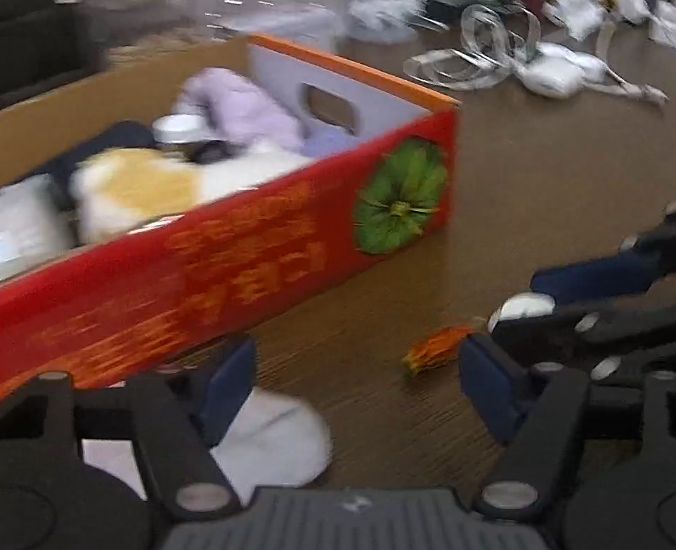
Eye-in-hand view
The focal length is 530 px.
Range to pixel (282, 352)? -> It's about 218mm away.
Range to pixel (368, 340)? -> It's about 221mm away.
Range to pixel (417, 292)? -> It's about 241mm away.
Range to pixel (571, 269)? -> It's about 194mm away.
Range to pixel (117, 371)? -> It's about 198mm away.
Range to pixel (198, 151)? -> It's about 307mm away.
